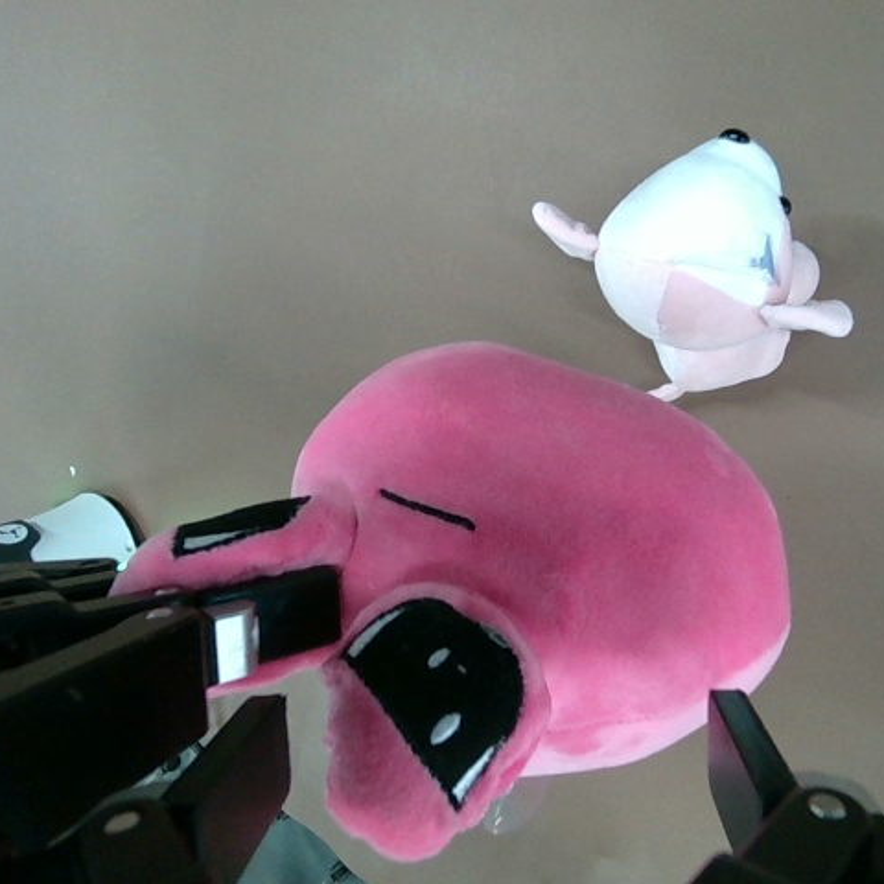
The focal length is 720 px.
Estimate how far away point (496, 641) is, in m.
0.159
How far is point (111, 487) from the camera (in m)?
0.882
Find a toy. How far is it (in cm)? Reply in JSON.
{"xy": [579, 551], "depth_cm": 18.9}
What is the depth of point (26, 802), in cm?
10.7
